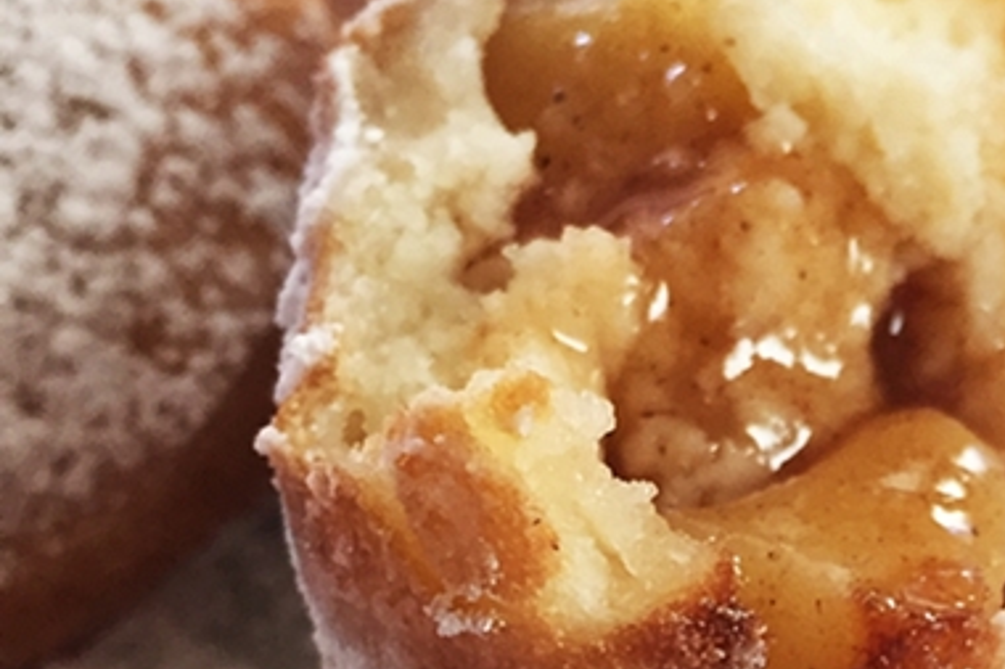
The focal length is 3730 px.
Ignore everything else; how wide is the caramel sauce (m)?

0.025m

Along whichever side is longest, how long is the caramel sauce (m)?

0.046m

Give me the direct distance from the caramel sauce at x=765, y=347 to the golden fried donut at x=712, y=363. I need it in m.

0.004m

